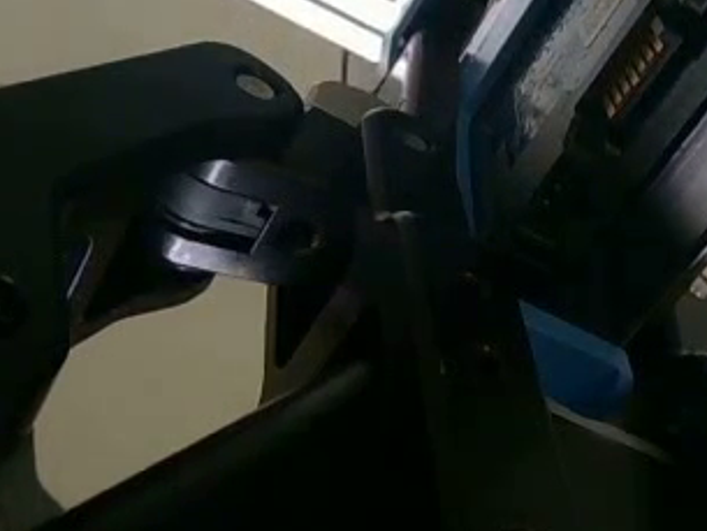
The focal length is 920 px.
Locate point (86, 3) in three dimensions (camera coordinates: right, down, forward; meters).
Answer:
(-0.383, -0.381, 1.354)

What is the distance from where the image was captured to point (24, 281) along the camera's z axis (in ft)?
0.24

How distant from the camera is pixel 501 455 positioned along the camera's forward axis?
2.88 inches

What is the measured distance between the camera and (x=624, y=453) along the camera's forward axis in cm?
9.0

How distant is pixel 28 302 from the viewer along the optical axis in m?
0.07

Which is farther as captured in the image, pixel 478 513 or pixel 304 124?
pixel 304 124

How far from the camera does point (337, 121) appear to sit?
11.7 centimetres

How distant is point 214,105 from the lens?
98 millimetres

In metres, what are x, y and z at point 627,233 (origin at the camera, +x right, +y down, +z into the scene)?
(0.032, -0.004, 0.103)

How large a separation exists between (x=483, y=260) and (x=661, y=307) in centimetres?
2.5

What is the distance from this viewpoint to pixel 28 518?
6.7 cm

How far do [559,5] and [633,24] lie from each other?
0.02m

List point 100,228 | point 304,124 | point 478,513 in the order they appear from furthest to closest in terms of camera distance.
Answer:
point 304,124, point 100,228, point 478,513

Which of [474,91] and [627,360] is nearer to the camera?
[627,360]

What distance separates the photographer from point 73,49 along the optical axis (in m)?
1.40

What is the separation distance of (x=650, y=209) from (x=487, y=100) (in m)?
0.04

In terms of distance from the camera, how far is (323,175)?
0.352 ft

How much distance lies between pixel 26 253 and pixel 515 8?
80 millimetres

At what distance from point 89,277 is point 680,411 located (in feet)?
0.20

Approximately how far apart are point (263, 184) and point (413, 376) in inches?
1.32

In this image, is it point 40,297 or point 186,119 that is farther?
point 186,119

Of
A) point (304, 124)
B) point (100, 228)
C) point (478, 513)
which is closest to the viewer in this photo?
point (478, 513)

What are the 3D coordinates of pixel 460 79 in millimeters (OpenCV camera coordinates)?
(17, -29, 140)
